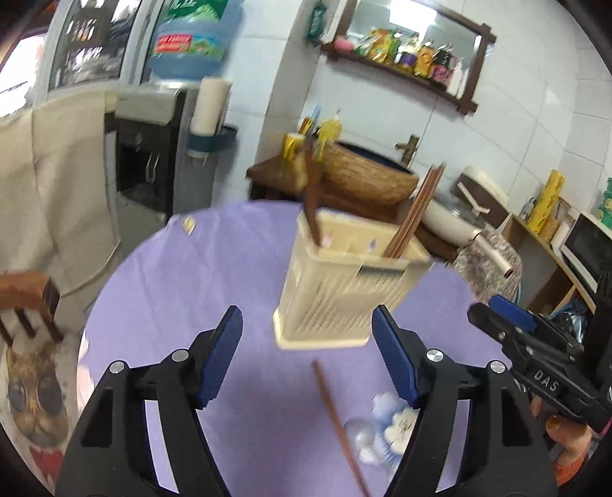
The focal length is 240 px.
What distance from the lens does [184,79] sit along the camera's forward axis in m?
0.524

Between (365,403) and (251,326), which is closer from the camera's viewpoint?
(365,403)

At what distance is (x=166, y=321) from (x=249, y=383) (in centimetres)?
12.7

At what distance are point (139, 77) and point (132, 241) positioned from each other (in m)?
0.668

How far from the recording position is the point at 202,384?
6.2cm

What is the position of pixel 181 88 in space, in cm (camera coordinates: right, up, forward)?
(-33.8, 42.8, 46.2)

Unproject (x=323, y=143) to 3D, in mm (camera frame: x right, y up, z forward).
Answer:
(76, 449, 959)

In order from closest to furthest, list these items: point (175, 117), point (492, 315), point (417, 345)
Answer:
1. point (417, 345)
2. point (492, 315)
3. point (175, 117)

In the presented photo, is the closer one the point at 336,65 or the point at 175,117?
the point at 175,117

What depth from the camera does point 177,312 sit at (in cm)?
26.1

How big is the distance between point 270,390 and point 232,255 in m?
0.227

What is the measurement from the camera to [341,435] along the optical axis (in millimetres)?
192

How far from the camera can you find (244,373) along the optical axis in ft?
0.753

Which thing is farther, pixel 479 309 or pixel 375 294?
pixel 375 294

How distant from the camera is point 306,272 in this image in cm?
20.1

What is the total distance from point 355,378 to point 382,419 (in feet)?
0.218

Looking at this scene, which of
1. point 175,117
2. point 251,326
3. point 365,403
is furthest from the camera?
point 175,117

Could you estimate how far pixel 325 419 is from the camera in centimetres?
20.6

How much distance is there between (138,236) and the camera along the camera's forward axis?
0.738 metres

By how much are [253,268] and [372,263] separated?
221 mm

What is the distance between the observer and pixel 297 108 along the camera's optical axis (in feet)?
3.110

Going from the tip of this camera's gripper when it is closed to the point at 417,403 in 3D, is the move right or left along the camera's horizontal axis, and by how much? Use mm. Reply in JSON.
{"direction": "right", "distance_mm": 38}

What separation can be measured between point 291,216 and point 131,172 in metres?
0.667

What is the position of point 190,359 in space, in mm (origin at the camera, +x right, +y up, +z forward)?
(-41, -40, 70)

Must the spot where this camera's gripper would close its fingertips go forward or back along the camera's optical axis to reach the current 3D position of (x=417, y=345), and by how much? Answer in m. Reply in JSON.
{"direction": "back", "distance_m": 0.050}

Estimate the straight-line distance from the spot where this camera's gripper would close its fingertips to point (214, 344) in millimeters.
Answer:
61

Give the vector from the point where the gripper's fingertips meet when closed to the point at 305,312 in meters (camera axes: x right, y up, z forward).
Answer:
(0.000, -0.032, 0.102)
